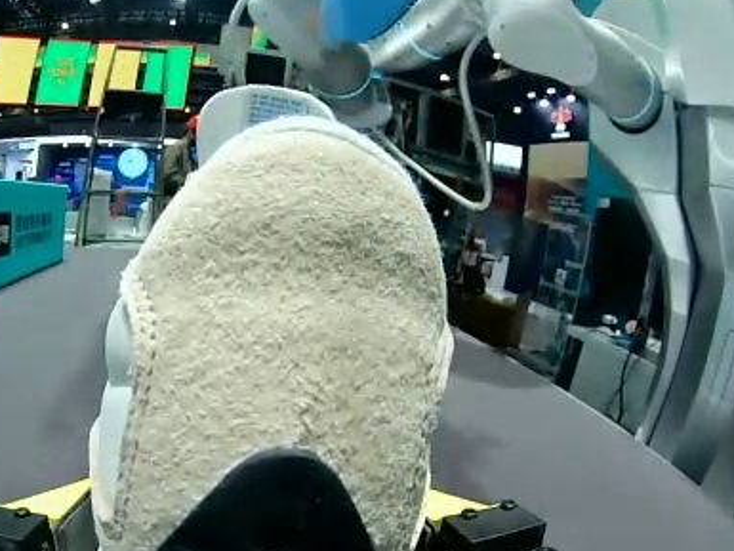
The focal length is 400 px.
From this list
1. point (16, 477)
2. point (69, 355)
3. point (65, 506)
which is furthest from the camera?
point (69, 355)

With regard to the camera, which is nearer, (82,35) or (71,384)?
(71,384)

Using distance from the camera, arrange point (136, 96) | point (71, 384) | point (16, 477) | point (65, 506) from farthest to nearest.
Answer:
1. point (136, 96)
2. point (71, 384)
3. point (16, 477)
4. point (65, 506)

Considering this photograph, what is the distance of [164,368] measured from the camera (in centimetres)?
5.4

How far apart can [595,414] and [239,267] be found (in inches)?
14.87

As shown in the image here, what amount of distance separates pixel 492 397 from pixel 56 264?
664 mm

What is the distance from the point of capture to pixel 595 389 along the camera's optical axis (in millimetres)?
999

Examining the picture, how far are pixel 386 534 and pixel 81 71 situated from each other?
6.740m

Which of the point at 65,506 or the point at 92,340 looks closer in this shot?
the point at 65,506

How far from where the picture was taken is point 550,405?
1.065 ft

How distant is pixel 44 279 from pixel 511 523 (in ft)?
1.914

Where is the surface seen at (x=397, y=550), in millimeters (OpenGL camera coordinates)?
(9, -49, -62)

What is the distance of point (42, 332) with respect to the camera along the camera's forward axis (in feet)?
0.811

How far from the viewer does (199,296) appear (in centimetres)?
6.1

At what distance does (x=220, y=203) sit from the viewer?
0.215ft

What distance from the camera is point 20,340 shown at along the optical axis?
221 mm

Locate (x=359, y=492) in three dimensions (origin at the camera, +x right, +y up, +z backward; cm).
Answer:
(0.0, -3.4, -5.8)

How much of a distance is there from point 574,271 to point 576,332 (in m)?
1.105

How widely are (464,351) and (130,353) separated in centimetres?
42.6

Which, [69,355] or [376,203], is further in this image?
[69,355]

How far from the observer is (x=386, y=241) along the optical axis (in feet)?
0.241

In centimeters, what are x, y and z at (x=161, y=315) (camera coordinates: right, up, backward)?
(-3.3, -0.6, -5.8)

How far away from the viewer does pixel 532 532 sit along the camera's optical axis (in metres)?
0.067
